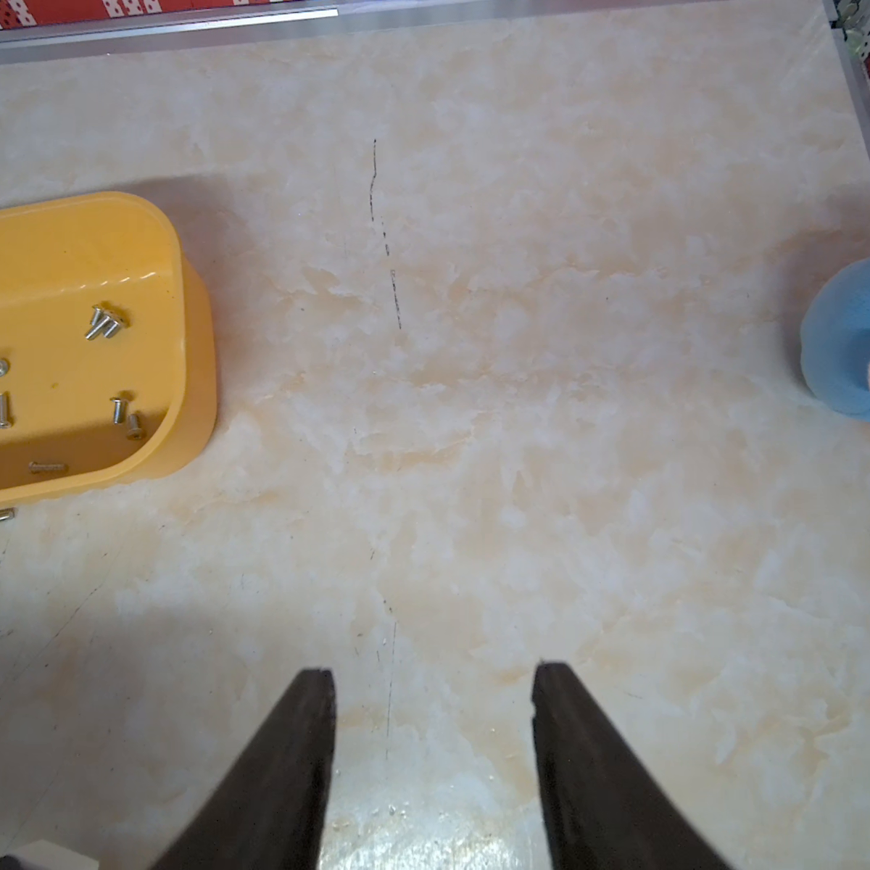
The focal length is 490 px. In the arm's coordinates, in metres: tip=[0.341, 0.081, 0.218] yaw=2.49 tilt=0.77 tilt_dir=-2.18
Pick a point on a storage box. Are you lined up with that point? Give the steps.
Storage box: pixel (196, 360)
Spot straight below the gripper: (442, 629)
Gap right in the picture ≈ -0.142 m
Gap up in the picture ≈ 0.138 m
Picture right, in the arm's axes = (cos(yaw), sin(yaw)) = (cos(2.49), sin(2.49)) = (-0.795, 0.606)
Picture up, in the arm's axes = (-sin(yaw), cos(yaw)) = (-0.606, -0.795)
Move = gap right × picture right + gap up × picture up = -0.142 × (-0.795, 0.606) + 0.138 × (-0.606, -0.795) = (0.029, -0.196) m
Goal = tip + move = (0.341, 0.081) + (0.029, -0.196) = (0.370, -0.115) m
Length of the move = √(0.029² + (-0.196)²) = 0.198 m
Lined up (within 0.02 m)? 0.198 ≥ 0.02, so no
